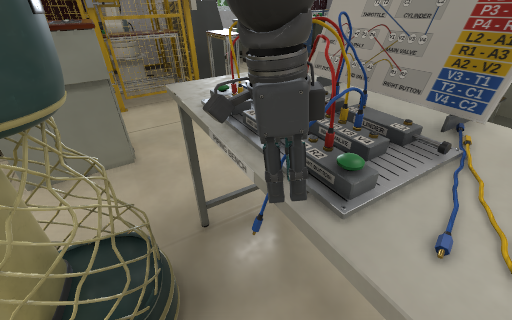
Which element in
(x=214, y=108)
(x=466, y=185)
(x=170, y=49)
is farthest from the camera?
(x=170, y=49)

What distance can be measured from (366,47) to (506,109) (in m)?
2.243

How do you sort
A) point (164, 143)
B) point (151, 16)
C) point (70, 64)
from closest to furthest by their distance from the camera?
point (70, 64)
point (164, 143)
point (151, 16)

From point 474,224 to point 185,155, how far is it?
1.968m

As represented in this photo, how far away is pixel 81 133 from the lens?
1735 millimetres

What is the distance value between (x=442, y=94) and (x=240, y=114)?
49.6cm

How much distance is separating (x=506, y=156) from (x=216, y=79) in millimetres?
935

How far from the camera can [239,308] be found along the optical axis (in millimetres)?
1035

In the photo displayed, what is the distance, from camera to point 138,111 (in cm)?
299.8

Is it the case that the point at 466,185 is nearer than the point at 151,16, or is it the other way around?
the point at 466,185

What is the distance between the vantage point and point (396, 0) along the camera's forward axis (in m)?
0.684

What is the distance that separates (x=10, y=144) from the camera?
61.61 inches

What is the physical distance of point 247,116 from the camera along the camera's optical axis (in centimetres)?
60.3

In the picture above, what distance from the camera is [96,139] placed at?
1801mm

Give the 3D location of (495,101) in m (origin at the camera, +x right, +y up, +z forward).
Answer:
(0.496, 0.121, 0.516)

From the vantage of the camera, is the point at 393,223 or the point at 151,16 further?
the point at 151,16

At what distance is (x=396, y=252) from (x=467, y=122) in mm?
532

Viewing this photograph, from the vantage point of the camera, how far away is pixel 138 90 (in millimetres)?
3010

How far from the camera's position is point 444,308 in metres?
0.257

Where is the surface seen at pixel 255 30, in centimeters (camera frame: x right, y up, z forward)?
(0.0, 12.2, 23.4)

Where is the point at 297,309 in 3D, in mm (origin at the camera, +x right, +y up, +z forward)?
(171, -615, 1026)

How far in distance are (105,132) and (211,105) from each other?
1.879 metres

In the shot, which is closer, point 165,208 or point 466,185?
point 466,185
